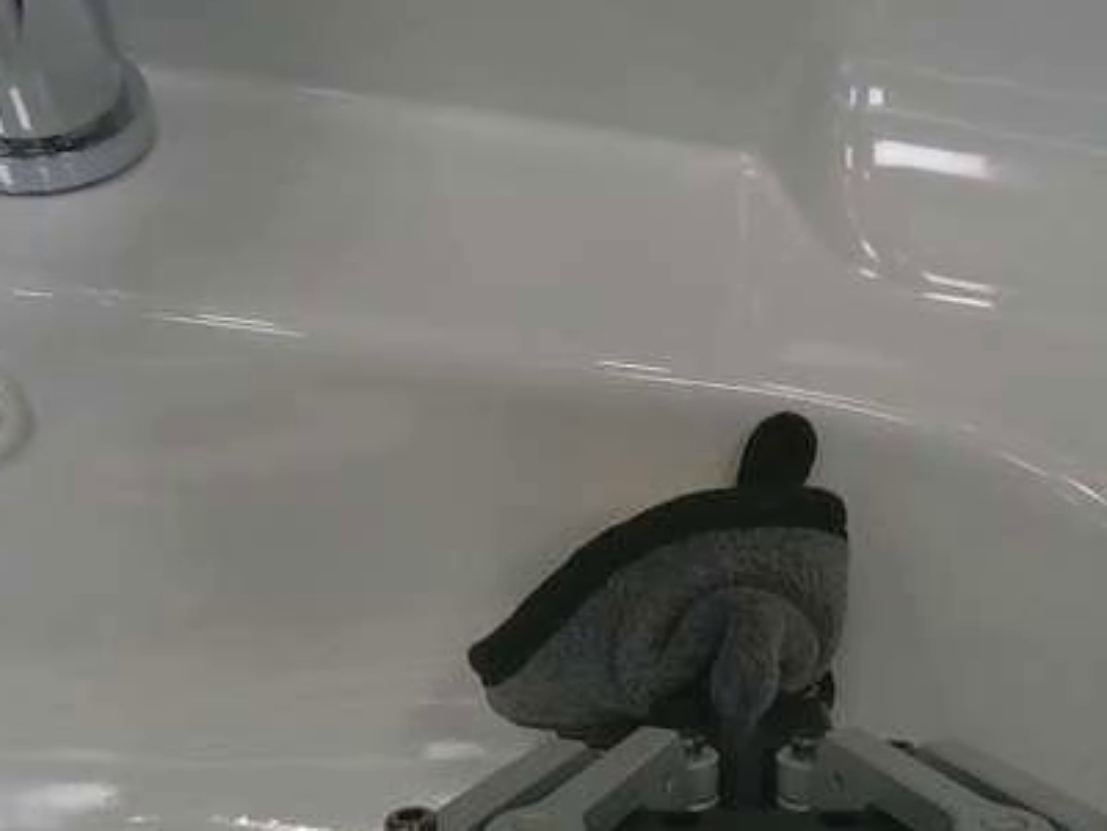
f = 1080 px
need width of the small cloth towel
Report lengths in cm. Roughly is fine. Looks like 4 cm.
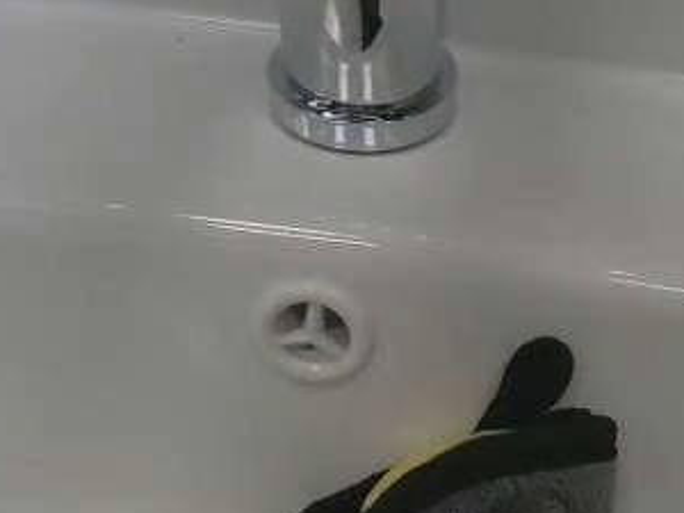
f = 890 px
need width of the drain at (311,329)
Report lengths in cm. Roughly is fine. Looks like 3 cm.
